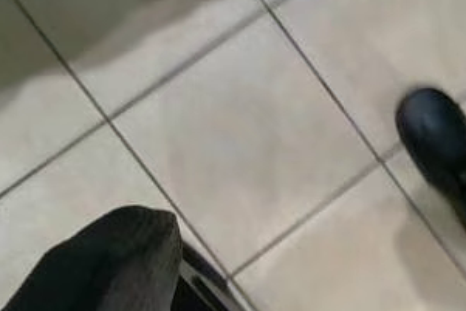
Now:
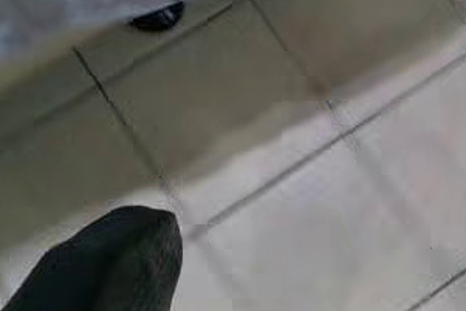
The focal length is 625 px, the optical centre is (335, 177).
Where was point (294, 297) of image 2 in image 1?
[218, 184]
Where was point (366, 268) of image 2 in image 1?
[291, 152]
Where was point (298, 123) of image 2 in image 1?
out of view
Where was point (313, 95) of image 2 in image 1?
out of view
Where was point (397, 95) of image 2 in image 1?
out of view
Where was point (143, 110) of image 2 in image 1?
out of view
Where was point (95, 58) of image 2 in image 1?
out of view
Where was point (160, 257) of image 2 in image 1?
on the gripper
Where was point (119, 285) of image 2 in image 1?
on the gripper
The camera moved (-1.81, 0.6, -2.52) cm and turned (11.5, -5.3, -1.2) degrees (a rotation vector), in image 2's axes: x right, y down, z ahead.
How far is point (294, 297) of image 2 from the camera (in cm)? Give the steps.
Same point in image 1: (218, 184)
Lens distortion: small
With the camera's turn undone = (218, 184) rotated by (-11.5, 5.3, 1.2) degrees = (274, 309)
Parallax in x = 274 - 294 = -20 px
Pixels from centre = 274 - 335 = -61 px
Depth = (focal length · move right - pixels from centre · move ahead) / parallax = (625 · (-1.81) - (-61) · (-2.52)) / (-20) = (-1131.25 - 153.72) / (-20) = -1284.97 / (-20) = 64.2 cm
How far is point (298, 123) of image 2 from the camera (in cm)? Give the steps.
Same point in image 1: out of view, so can't triangulate
Depth ≈ 66.0 cm
